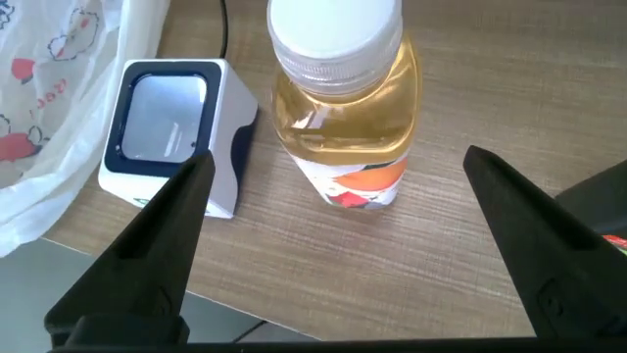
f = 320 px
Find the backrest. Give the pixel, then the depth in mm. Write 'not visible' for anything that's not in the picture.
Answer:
not visible
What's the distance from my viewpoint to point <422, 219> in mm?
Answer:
~243mm
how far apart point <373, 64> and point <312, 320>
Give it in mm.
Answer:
~200mm
